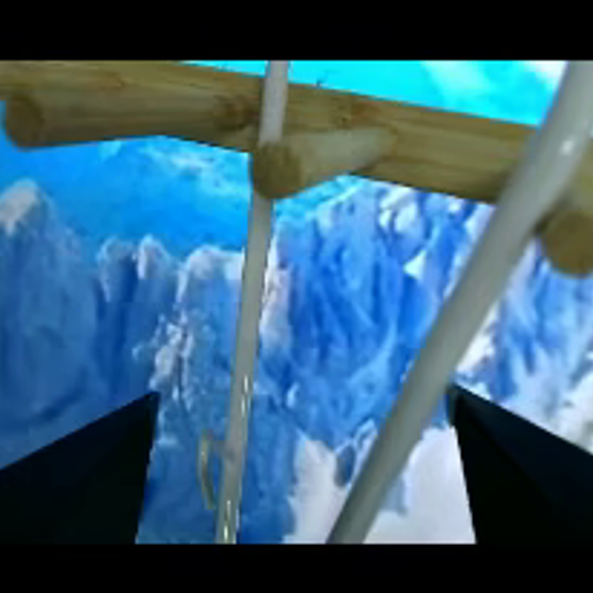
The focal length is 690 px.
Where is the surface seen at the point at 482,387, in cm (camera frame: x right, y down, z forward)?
(4.9, 2.4, 18.2)

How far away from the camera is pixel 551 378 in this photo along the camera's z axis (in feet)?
0.581

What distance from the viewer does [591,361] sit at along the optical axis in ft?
0.568

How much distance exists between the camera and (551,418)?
0.589 ft

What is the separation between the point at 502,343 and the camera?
0.587 ft

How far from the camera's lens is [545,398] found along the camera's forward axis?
179 mm

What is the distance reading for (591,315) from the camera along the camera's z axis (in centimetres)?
17.1

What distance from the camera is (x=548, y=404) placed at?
17.8 cm

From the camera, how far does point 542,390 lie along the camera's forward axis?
178 mm

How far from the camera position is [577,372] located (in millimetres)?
175
